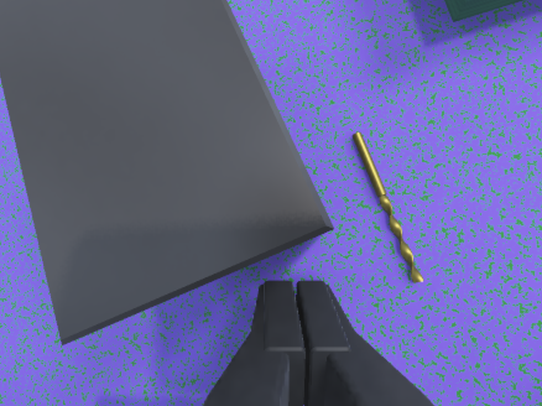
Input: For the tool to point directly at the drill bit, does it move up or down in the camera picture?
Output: Up.
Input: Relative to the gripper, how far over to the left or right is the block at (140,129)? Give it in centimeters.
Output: Left: 3 cm.
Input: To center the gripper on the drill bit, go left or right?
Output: Right.
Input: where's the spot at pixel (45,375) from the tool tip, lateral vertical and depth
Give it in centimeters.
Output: Left: 10 cm, down: 4 cm, forward: 2 cm.
